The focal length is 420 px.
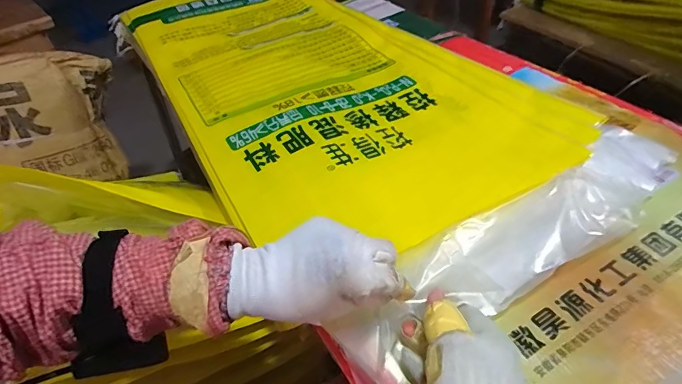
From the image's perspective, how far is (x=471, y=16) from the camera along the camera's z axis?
2.173 meters

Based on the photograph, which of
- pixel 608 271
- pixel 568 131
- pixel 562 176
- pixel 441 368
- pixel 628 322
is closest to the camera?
pixel 441 368

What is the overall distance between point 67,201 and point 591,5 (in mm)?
1915

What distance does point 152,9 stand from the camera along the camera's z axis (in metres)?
0.878

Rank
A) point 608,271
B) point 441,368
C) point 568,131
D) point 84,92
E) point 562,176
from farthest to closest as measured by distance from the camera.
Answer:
point 84,92 → point 568,131 → point 562,176 → point 608,271 → point 441,368

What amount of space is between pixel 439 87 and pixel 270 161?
28.2cm

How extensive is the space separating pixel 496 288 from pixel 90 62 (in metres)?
1.096

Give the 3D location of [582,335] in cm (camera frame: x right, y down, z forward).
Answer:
(20.2, 12.0, 36.7)

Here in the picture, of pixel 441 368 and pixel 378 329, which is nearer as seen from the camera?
pixel 441 368

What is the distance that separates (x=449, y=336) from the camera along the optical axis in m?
0.286

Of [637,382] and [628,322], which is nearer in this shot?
[637,382]

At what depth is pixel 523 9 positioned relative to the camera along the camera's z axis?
6.219ft

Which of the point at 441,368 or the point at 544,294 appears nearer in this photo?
the point at 441,368

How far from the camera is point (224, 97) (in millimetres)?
631

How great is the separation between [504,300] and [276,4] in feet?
2.577

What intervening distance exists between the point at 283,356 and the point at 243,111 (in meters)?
0.360

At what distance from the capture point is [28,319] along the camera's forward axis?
0.265m

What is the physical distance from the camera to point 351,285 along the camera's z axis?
0.301 metres

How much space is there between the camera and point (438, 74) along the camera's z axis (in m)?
0.645

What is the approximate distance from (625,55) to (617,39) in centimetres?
8.9

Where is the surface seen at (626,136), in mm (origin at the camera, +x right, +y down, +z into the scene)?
(334, -66, 506)

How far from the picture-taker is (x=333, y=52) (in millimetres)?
729

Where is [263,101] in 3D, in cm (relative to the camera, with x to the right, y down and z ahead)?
(-11.6, -13.6, 61.7)
